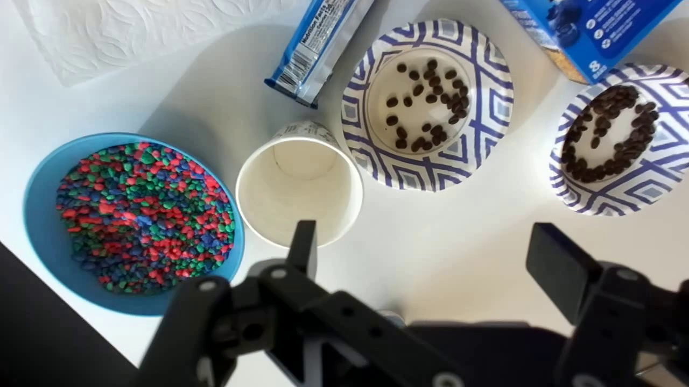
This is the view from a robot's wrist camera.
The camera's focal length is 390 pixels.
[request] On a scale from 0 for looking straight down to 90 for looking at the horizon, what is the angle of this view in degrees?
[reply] 25°.
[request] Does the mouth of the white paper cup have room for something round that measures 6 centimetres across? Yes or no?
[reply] Yes.
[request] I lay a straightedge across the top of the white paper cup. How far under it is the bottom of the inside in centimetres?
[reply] 11 centimetres.
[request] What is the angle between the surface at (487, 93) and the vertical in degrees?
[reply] 26°.
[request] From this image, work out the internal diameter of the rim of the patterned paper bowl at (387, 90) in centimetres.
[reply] 13 centimetres.
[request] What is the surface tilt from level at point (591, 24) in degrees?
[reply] 1°.
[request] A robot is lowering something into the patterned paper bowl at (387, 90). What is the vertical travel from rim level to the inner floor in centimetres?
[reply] 4 centimetres.
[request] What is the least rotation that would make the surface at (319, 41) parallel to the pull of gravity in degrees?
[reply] 69°.
